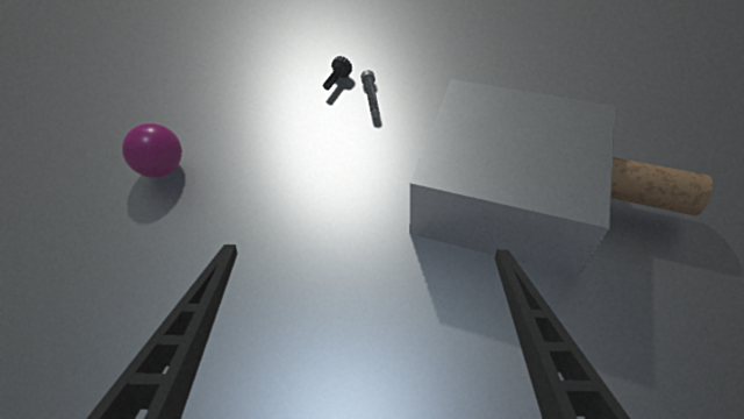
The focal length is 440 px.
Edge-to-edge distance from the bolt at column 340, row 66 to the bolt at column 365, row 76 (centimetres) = 0.8
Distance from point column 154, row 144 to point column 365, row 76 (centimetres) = 13.1
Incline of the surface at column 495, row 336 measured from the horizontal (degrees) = 0
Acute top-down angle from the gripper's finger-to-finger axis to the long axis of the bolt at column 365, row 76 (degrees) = 82
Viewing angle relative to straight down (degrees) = 37
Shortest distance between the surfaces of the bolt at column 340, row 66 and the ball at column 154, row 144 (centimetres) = 9.2
